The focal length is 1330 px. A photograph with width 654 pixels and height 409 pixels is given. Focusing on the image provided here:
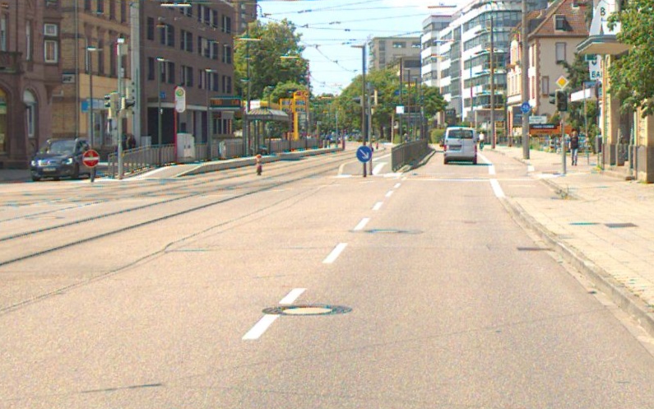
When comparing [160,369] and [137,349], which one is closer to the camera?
[160,369]

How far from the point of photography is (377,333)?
10598 mm

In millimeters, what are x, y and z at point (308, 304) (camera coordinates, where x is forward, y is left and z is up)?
(12563, 163, -892)

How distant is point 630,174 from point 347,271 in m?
28.0

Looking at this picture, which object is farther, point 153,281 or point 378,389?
point 153,281

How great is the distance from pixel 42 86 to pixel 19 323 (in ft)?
220

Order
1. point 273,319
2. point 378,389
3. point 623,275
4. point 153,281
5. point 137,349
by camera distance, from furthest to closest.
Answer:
point 153,281
point 623,275
point 273,319
point 137,349
point 378,389

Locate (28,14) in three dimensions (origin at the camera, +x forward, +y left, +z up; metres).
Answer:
(74.06, 16.08, 9.85)

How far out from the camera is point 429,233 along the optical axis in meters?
22.1

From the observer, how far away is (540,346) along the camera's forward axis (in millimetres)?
9853

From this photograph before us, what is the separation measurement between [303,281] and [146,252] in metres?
5.27

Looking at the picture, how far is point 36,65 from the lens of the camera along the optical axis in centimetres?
7590

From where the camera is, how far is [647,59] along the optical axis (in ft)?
104

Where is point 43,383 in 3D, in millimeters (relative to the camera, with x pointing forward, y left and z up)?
(8803, 1791, -1082)

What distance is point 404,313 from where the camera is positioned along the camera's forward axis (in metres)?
11.8

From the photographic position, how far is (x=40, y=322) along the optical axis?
1185 centimetres

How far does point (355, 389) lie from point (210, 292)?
580 centimetres

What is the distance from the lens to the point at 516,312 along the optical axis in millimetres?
11842

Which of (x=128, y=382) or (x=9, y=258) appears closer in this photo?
(x=128, y=382)

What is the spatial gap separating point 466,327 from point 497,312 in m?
1.06

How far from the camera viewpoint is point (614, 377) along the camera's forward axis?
8628mm

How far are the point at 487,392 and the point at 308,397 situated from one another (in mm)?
1092

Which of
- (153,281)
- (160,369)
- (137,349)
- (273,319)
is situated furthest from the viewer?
(153,281)
